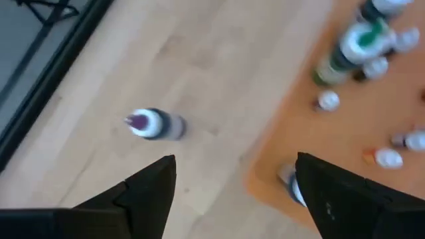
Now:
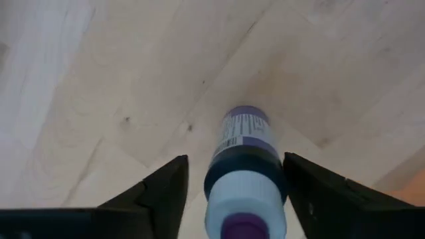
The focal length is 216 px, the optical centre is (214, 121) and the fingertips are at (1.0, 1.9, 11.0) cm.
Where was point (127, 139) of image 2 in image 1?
[113, 141]
